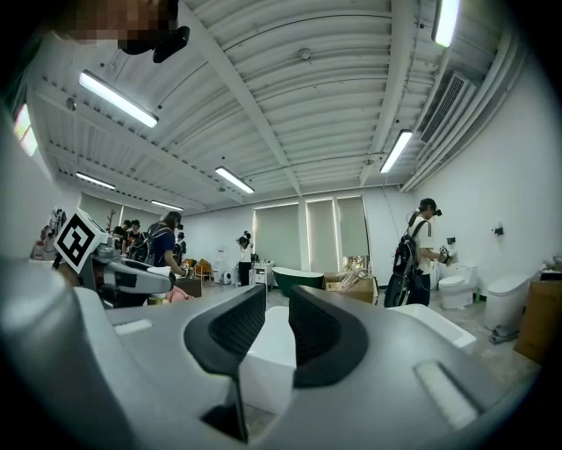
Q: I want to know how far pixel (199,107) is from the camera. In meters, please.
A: 1.423 meters
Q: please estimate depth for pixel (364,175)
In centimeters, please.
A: 290.5 centimeters
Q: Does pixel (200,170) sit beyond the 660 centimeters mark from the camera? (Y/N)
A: N
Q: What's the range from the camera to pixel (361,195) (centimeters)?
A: 351.8 centimeters
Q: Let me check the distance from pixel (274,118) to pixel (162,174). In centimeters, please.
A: 324.2 centimeters
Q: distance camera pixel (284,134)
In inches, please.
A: 82.9 inches
